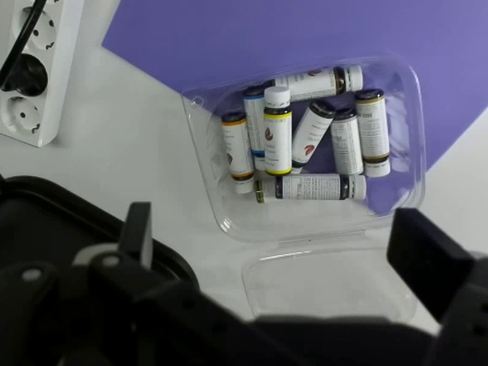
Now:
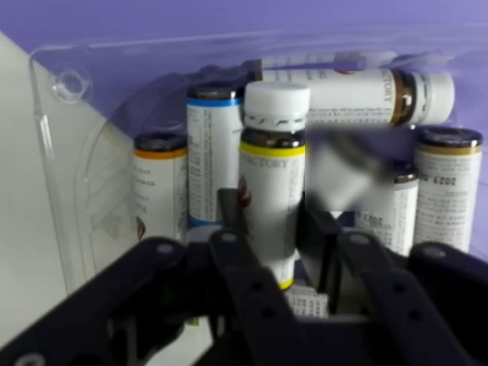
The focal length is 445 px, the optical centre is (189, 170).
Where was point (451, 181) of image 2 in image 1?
[369, 115]
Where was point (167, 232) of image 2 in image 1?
[242, 158]
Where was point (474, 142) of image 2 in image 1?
[379, 95]
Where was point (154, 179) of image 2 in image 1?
[233, 134]
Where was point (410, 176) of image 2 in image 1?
[351, 115]
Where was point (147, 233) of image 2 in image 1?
[233, 160]
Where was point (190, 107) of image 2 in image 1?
[245, 100]
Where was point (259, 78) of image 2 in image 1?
[273, 84]
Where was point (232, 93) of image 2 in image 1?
[261, 91]
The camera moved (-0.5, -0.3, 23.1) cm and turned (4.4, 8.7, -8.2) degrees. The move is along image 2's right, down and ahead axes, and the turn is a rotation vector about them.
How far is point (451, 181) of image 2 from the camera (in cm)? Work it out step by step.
Match in image 1: (369, 115)
Lens distortion: small
Corrected for the turn = (369, 115) rotated by (-4.4, -8.7, 8.2) degrees = (297, 171)
Shift in x = 297 - 451 = -154 px
Pixels from centre = 297 - 189 = 108 px
Depth = (focal length * move right - pixels from centre * move ahead) / shift = (445 * (-0.5) - 108 * 23.1) / (-154) = (-222.5 - 2494.8) / (-154) = -2717.3 / (-154) = 17.6 cm
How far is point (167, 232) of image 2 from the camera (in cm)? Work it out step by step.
Match in image 1: (242, 158)
Lens distortion: small
Corrected for the turn = (242, 158) rotated by (-4.4, -8.7, 8.2) degrees = (173, 195)
Shift in y = 195 - 232 = -37 px
Pixels from centre = 195 - 170 = 25 px
Depth = (focal length * move down - pixels from centre * move ahead) / shift = (445 * (-0.3) - 25 * 23.1) / (-37) = (-133.5 - 577.5) / (-37) = -711 / (-37) = 19.2 cm
